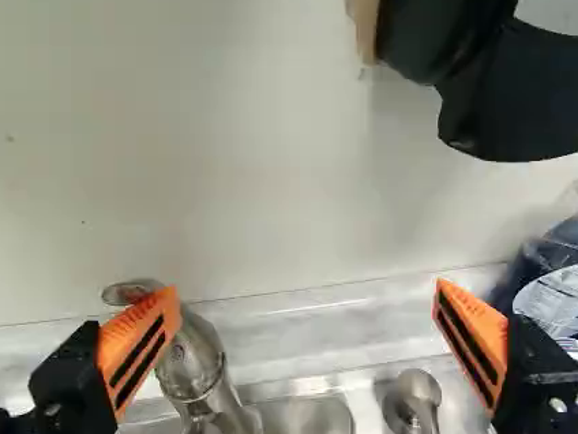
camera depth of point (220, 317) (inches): 14
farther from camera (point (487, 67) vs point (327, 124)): point (327, 124)
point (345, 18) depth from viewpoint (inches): 8
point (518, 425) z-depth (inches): 4
